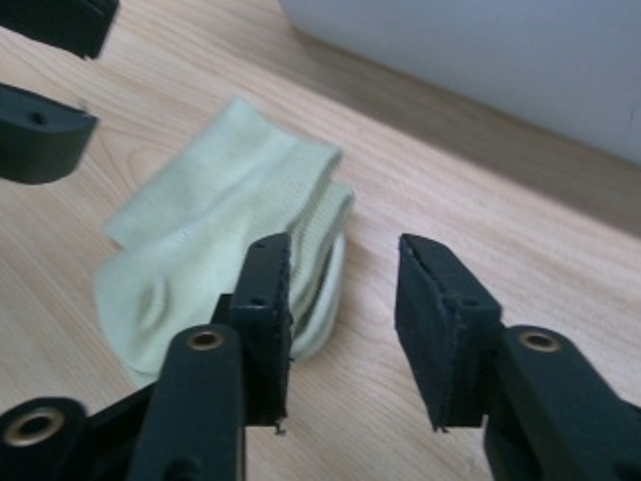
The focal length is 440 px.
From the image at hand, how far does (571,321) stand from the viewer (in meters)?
0.137

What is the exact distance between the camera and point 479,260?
0.151 metres

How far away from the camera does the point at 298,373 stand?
0.148 m

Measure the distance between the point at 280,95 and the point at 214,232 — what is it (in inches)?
3.34

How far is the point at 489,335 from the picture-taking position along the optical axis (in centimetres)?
7.3

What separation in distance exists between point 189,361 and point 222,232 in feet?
0.291

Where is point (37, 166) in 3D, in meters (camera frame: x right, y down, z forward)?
(-0.067, -0.017, 0.100)

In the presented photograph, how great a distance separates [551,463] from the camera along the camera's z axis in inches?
2.08

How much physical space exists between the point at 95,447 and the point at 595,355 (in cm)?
13.5

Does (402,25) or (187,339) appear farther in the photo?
(402,25)

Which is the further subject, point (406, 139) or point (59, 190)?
point (59, 190)

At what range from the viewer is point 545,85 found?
5.56 inches

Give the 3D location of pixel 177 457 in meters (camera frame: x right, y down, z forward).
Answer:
(-0.016, 0.024, 0.047)

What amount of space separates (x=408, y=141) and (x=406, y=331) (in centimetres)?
10.1

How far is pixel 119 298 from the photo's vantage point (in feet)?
0.494

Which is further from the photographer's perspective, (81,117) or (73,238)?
(73,238)

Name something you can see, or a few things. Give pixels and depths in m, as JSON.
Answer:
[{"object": "sock", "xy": [203, 242], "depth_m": 0.148}]

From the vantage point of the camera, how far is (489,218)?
0.156m
